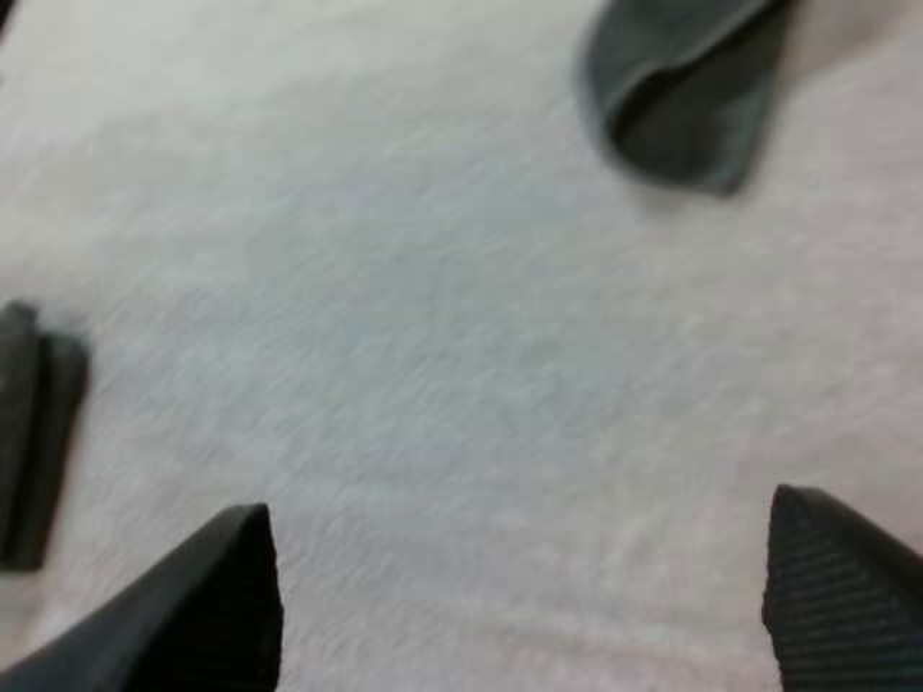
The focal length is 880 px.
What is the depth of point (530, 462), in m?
0.418
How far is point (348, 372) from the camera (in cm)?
48.2
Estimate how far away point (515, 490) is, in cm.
41.5
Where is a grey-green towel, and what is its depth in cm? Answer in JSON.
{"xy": [681, 71], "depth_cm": 44.3}
